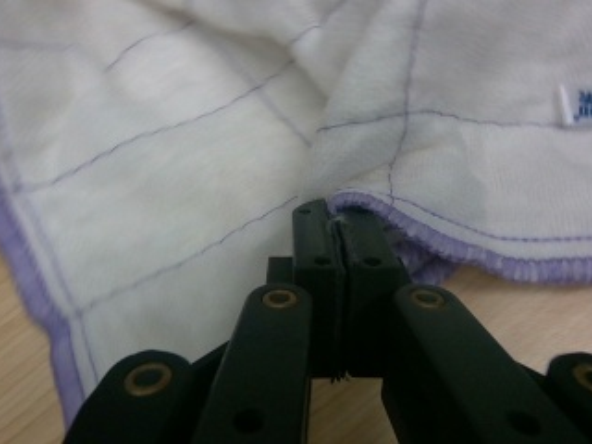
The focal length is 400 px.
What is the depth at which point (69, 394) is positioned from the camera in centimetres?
11.0

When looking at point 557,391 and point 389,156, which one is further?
point 389,156

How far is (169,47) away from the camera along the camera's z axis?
15.0 centimetres

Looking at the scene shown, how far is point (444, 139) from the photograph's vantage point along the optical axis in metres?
0.112

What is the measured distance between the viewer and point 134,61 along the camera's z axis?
14.9cm

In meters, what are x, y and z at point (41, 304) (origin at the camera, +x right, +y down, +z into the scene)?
(-0.078, 0.025, 0.121)

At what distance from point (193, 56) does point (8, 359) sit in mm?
115

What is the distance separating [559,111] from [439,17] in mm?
45

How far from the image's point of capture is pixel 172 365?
59 millimetres

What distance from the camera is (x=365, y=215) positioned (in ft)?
0.311

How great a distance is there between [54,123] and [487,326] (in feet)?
0.495

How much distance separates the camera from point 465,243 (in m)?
0.097

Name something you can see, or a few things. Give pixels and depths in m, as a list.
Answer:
- cloth (180, 139): 0.127 m

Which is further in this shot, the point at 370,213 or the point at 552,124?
the point at 552,124

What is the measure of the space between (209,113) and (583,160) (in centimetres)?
11.1

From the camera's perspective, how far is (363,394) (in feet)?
0.336

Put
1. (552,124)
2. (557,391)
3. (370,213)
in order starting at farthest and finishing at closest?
1. (552,124)
2. (370,213)
3. (557,391)

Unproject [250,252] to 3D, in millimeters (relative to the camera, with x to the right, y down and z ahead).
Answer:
(-12, 8, 102)
